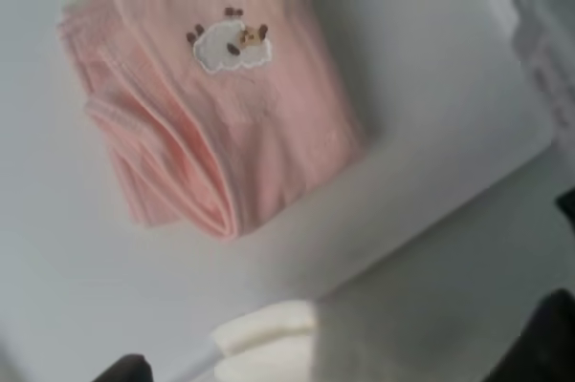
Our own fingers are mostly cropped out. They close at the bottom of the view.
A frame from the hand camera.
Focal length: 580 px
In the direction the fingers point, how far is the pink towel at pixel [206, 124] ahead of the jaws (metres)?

0.158 metres.

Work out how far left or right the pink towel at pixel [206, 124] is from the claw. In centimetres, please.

Left 5.0 centimetres.

